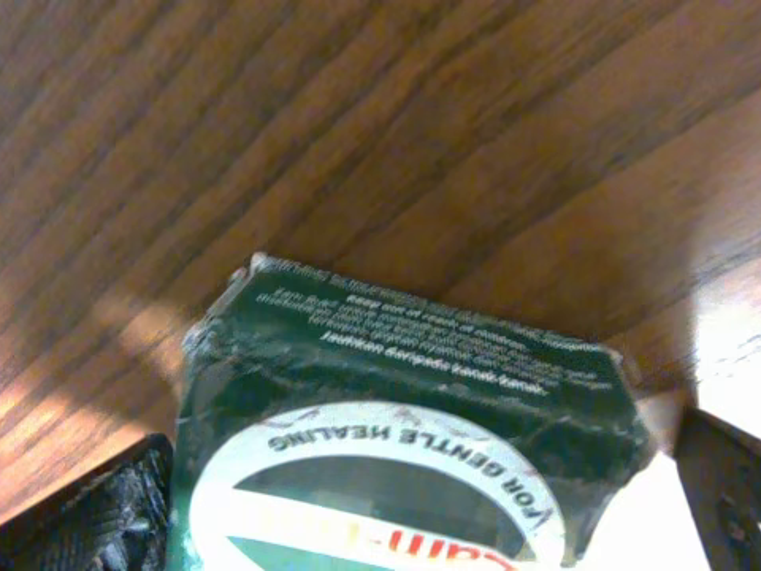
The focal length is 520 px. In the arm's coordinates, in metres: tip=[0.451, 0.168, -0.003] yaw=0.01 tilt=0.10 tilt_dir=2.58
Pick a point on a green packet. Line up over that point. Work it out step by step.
Green packet: pixel (414, 436)
Spot straight below the gripper: (414, 472)
Offset right in the image ≈ 0.001 m
Offset up in the image ≈ 0.023 m
Image right, in the arm's axes = (cos(yaw), sin(yaw)) = (cos(0.01), sin(0.01)) = (1.000, 0.010)
Image up, in the arm's axes = (-sin(yaw), cos(yaw)) = (-0.010, 1.000)
Move = offset right × image right + offset up × image up = 0.001 × (1.000, 0.010) + 0.023 × (-0.010, 1.000) = (0.001, 0.023) m
Goal = tip + move = (0.451, 0.168) + (0.001, 0.023) = (0.452, 0.191) m
Length of the move = √(0.001² + 0.023²) = 0.023 m
Lined up already (within 0.02 m)? 0.023 ≥ 0.02, so no
